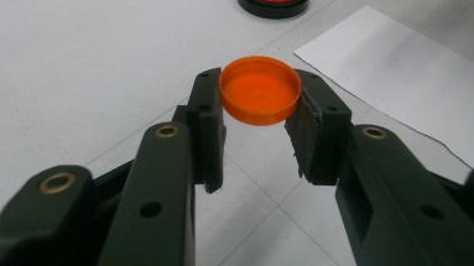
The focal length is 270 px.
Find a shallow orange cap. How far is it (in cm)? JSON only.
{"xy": [260, 90], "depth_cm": 8.5}
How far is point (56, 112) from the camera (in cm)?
17.7
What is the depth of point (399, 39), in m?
0.228
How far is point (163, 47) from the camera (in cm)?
21.5
